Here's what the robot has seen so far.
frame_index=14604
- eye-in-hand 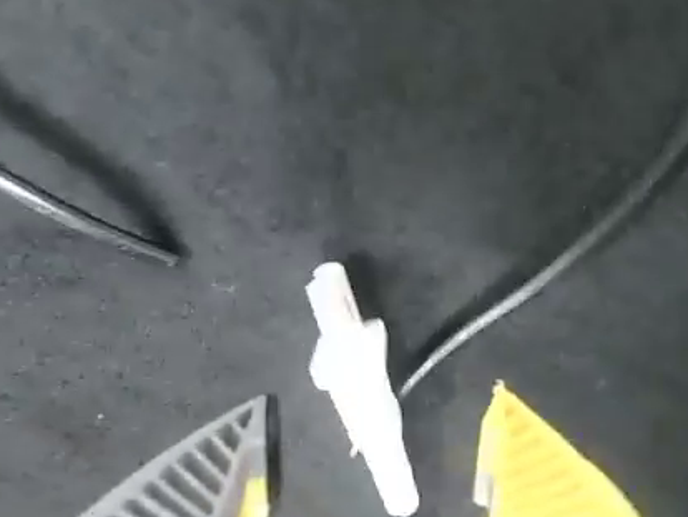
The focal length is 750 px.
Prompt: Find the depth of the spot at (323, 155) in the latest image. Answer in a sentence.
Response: As far as I can tell, the spot at (323, 155) in the latest image is 6.3 inches from the camera.

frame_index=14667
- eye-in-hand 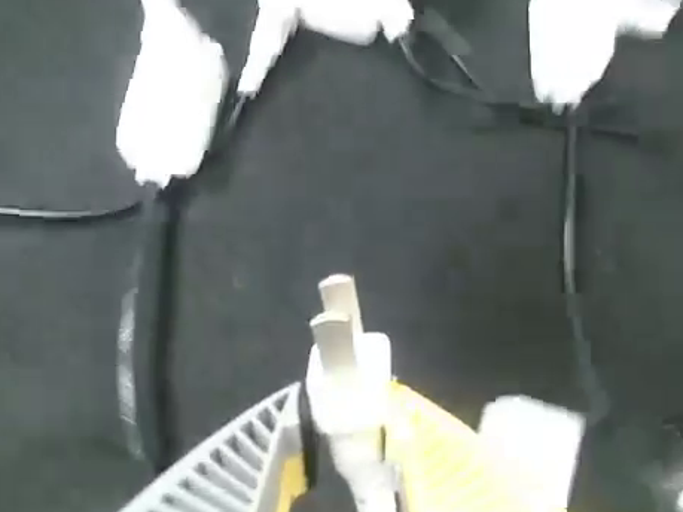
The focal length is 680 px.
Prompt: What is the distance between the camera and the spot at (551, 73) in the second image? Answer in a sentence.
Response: The camera's distance to the spot at (551, 73) in the second image comes out to 11.2 inches.

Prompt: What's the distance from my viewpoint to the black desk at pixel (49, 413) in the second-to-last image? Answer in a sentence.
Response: The image puts the black desk at pixel (49, 413) in the second-to-last image at a depth of 7.2 inches.

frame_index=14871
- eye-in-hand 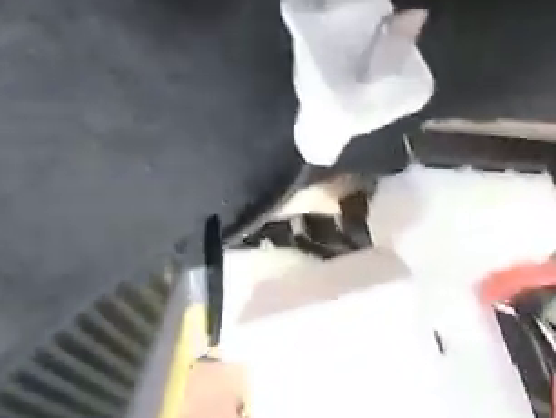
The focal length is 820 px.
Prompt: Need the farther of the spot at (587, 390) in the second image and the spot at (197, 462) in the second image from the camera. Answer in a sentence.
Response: When the spot at (587, 390) in the second image and the spot at (197, 462) in the second image are compared by camera distance, the farther is the spot at (587, 390) in the second image.

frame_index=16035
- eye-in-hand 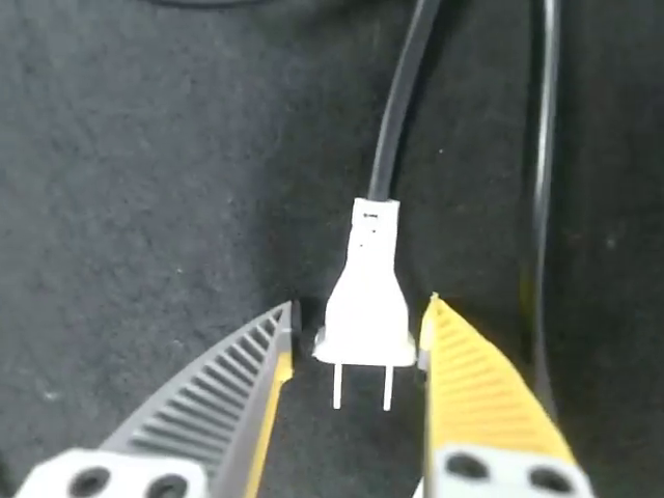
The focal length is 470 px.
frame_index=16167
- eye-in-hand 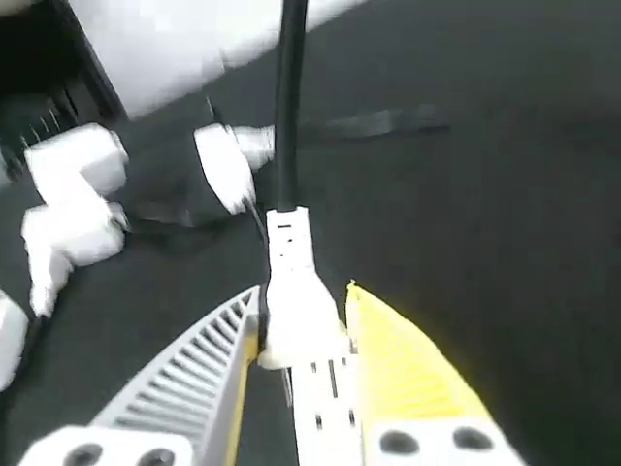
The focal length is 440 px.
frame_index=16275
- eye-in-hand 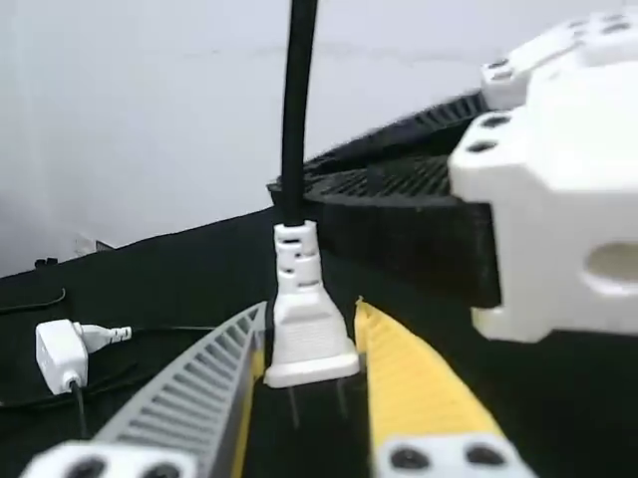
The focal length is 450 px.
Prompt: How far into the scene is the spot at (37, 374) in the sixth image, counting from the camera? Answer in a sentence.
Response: The camera's distance to the spot at (37, 374) in the sixth image comes out to 11.9 inches.

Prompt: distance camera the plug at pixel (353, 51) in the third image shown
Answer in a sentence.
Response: The distance between the lens and the plug at pixel (353, 51) in the third image shown is 4.6 inches.

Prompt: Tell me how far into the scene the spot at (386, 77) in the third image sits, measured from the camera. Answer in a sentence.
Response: The distance between the lens and the spot at (386, 77) in the third image is 4.6 inches.

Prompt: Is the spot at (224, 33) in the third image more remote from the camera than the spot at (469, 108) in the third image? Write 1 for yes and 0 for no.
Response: 0

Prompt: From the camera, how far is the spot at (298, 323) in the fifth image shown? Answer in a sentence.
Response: The depth of the spot at (298, 323) in the fifth image shown is 4.6 inches.

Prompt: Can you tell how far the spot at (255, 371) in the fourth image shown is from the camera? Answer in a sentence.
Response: The spot at (255, 371) in the fourth image shown sits 3.8 inches from the camera.

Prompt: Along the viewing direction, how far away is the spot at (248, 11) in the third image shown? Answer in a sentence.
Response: The image puts the spot at (248, 11) in the third image shown at a depth of 4.9 inches.

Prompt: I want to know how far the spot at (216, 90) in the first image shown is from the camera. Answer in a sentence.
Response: Measured from the camera, the spot at (216, 90) in the first image shown is 6.3 inches away.

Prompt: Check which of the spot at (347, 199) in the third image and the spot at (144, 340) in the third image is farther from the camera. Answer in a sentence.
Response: Between the spot at (347, 199) in the third image and the spot at (144, 340) in the third image, the one lying at greater depth is the spot at (347, 199) in the third image.

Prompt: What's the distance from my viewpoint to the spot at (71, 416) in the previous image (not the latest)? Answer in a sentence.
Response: The z-distance from the camera to the spot at (71, 416) in the previous image (not the latest) is 8.3 inches.

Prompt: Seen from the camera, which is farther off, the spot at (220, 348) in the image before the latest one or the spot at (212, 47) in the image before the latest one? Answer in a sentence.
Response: Of the two, the spot at (220, 348) in the image before the latest one and the spot at (212, 47) in the image before the latest one, the farther is the spot at (212, 47) in the image before the latest one.

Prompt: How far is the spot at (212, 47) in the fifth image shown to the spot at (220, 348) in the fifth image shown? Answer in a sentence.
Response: Taking depth into account, the spot at (212, 47) in the fifth image shown and the spot at (220, 348) in the fifth image shown are 48.7 inches apart.

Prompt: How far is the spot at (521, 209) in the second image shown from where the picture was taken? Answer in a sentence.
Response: The camera sees the spot at (521, 209) in the second image shown at a depth of 10.7 inches.

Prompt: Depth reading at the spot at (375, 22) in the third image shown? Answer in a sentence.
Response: The estimated depth of the spot at (375, 22) in the third image shown from the camera is 4.5 inches.

